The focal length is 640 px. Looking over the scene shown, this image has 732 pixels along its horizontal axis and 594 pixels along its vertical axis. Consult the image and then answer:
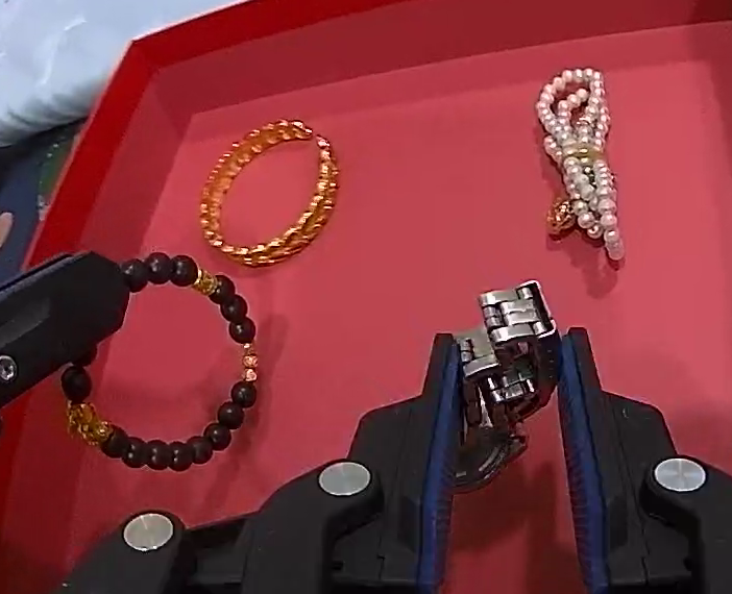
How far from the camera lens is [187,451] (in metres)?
0.180

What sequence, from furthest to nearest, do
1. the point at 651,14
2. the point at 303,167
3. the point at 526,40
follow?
the point at 303,167
the point at 526,40
the point at 651,14

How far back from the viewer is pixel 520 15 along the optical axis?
19.5 cm

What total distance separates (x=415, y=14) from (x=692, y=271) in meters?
0.126

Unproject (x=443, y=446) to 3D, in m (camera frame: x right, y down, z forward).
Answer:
(0.011, 0.022, 0.092)

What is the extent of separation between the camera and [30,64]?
32.5 centimetres

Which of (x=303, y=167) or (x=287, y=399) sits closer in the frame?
(x=287, y=399)

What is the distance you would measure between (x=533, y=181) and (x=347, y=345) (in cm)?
7.4

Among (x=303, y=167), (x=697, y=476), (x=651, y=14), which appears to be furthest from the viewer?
(x=303, y=167)

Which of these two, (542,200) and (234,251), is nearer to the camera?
(542,200)

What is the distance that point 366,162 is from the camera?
0.219 m

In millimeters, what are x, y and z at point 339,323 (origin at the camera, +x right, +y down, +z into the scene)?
(-8, 8, 196)

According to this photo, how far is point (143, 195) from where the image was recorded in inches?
10.15

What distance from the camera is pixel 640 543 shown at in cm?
7.1

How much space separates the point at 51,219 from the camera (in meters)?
0.217

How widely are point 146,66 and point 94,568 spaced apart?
0.232m

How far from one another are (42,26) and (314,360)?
0.300 meters

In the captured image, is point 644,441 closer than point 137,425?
Yes

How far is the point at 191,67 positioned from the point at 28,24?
20.1 centimetres

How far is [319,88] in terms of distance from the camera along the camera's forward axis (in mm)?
245

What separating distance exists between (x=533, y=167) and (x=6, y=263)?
0.286 m

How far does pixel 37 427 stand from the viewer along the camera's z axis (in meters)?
0.207

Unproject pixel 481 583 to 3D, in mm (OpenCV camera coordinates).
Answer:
(25, 71, 146)
